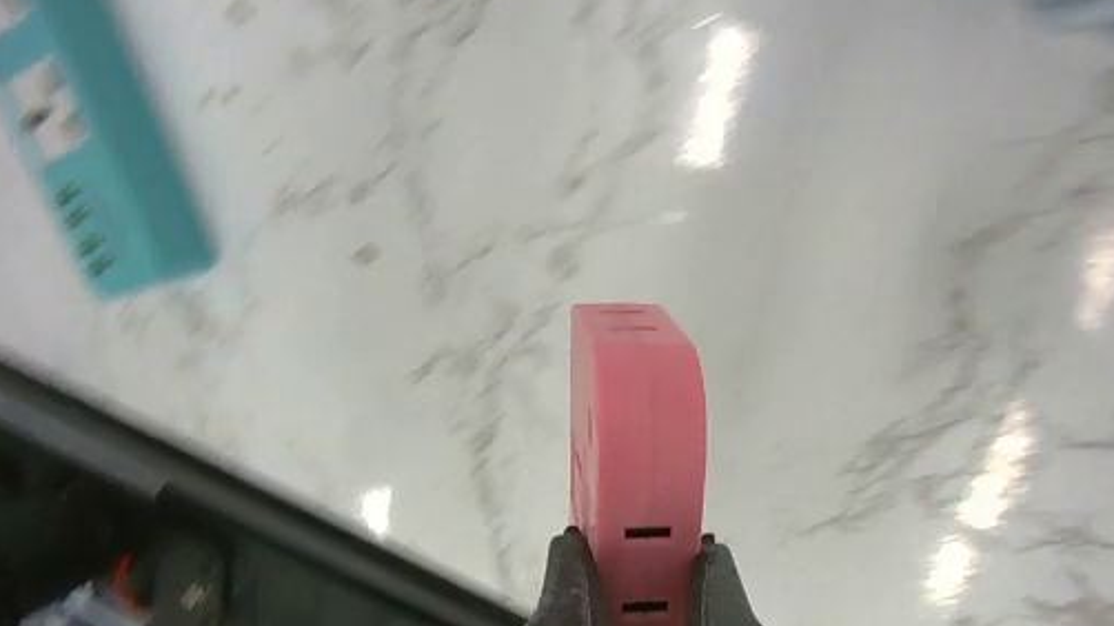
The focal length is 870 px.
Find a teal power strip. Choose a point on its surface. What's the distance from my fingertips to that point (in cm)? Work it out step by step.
Where the fingertips would meet: pixel (655, 560), depth: about 14.9 cm
Teal power strip: pixel (36, 21), depth: about 34.2 cm
Ahead = object depth - fingertip depth = 34.2 - 14.9 = 19.3 cm
Right of the fingertips: about -24.8 cm
Down from the fingertips: about -18.7 cm
Distance = sqrt(ahead^2 + right^2 + down^2) = sqrt(19.3^2 + (-24.8)^2 + (-18.7)^2) = 36.6 cm
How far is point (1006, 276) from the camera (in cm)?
28.0
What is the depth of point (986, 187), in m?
0.272
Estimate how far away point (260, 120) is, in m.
0.358
